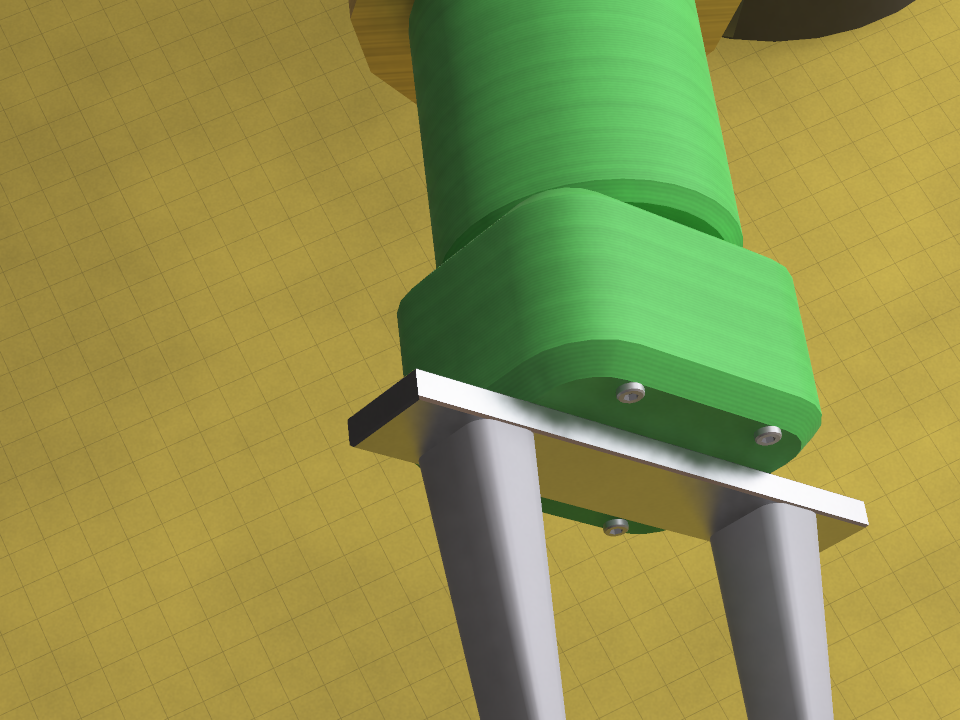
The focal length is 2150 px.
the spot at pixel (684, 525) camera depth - 41 centimeters.
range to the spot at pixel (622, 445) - 38 centimeters.
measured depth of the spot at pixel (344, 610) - 52 centimeters.
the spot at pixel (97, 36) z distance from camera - 59 centimeters.
